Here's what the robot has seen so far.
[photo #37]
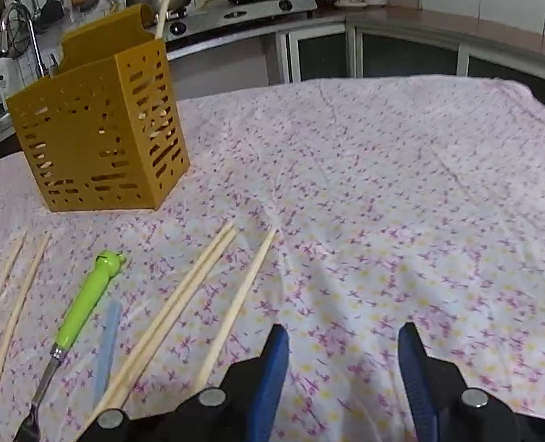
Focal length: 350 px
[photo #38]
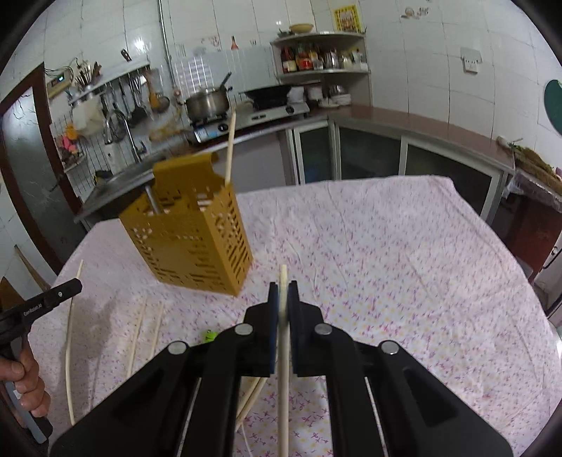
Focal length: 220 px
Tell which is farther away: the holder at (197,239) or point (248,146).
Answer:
point (248,146)
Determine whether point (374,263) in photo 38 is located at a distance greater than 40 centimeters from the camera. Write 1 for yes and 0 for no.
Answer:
0
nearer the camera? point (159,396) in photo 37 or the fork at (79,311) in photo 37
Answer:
point (159,396) in photo 37
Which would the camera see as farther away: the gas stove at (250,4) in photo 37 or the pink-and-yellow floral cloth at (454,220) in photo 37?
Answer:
the gas stove
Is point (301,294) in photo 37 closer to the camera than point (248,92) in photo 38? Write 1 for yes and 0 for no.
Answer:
1
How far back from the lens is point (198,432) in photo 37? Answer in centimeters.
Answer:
6.6 centimeters
